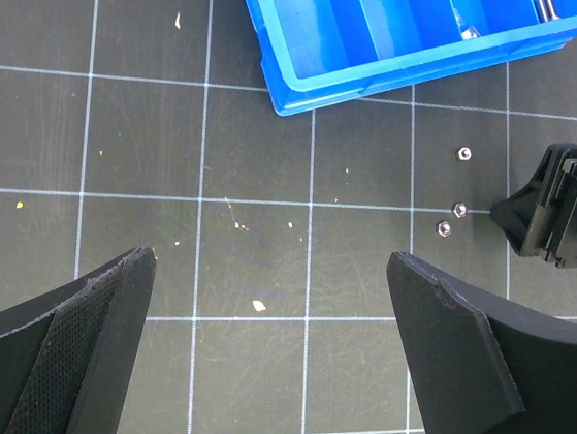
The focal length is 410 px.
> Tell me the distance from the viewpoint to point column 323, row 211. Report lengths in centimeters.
39.3 cm
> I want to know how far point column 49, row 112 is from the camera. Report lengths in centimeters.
35.1 cm
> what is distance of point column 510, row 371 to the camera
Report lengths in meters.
0.075 m
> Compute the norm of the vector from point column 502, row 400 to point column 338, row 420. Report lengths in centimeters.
34.8 cm
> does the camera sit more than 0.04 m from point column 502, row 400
yep
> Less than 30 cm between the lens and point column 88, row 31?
nope
